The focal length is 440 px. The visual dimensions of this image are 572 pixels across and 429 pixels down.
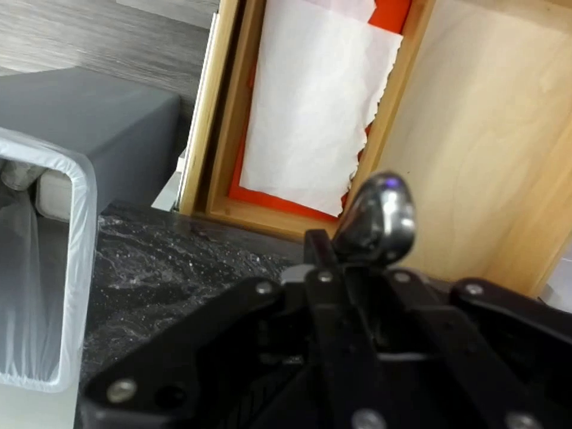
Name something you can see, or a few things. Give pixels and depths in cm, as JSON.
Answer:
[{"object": "lined waste bin", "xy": [82, 238], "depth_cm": 52.9}]

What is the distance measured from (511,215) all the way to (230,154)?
0.333 m

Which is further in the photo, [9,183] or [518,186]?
[9,183]

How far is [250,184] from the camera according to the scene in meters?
0.484

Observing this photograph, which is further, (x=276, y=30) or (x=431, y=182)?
(x=431, y=182)

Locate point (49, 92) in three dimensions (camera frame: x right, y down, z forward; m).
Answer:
(-0.438, -0.225, 0.784)

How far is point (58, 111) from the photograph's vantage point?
0.686m

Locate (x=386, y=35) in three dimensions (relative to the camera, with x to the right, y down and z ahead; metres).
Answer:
(0.097, -0.174, 0.430)

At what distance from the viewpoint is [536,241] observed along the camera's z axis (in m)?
0.481

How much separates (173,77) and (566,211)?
981mm

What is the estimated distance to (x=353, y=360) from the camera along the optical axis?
0.286 ft

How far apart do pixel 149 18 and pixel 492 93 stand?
36.08 inches

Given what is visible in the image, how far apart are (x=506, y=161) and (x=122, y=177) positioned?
549 millimetres

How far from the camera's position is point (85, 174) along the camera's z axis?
0.495m

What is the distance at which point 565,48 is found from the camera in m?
0.457

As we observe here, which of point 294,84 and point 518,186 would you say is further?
point 518,186

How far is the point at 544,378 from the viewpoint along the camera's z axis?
0.108 meters

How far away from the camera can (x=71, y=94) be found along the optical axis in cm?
82.4
